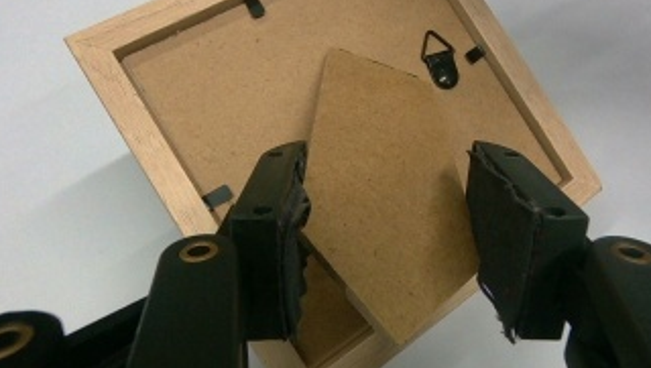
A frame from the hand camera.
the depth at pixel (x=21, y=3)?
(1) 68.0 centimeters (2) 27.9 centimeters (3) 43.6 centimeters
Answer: 2
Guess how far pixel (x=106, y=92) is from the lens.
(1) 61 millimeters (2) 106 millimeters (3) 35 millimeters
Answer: 2
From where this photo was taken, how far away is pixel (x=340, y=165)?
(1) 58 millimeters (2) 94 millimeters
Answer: 2
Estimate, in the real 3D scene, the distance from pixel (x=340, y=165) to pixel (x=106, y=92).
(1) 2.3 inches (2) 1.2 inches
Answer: 1
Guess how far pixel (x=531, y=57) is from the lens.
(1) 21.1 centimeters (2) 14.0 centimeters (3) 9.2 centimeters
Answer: 1
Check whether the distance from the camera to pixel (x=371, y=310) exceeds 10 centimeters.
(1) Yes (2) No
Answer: 2
